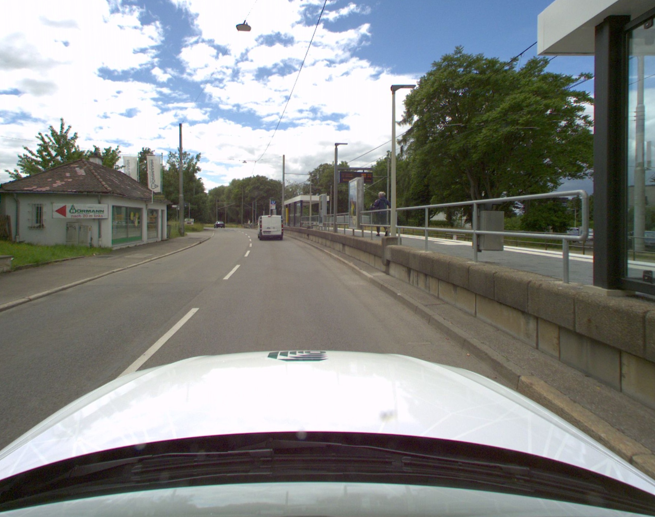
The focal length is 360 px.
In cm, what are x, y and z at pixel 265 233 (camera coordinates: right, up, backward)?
(-478, 192, -2659)

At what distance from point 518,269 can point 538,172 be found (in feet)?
92.0

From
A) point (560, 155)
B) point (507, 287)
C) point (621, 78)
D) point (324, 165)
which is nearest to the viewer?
point (621, 78)

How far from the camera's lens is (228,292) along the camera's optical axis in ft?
24.9

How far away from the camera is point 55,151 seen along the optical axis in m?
22.4

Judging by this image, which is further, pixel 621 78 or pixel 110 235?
pixel 110 235

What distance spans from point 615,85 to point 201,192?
191 ft

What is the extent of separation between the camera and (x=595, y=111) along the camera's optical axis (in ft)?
10.6

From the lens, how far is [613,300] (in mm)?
3047

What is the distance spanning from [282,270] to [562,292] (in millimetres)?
8347

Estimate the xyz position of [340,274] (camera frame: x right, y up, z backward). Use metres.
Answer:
(0.30, -0.41, -10.09)

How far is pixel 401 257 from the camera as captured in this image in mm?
8010

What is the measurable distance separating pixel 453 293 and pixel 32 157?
2812 cm

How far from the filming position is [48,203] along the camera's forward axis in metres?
14.5

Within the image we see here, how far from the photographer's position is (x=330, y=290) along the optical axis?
785cm

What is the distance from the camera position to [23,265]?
9.66 meters

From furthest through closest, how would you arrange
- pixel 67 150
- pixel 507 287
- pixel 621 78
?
pixel 67 150 > pixel 507 287 > pixel 621 78

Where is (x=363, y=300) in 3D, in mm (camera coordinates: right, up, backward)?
(634, -766, -6993)

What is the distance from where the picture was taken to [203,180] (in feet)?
195

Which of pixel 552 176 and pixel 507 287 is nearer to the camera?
pixel 507 287

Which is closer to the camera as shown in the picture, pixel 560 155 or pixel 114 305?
pixel 114 305

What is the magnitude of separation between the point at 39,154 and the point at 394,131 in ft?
82.8

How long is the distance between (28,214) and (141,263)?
708 cm
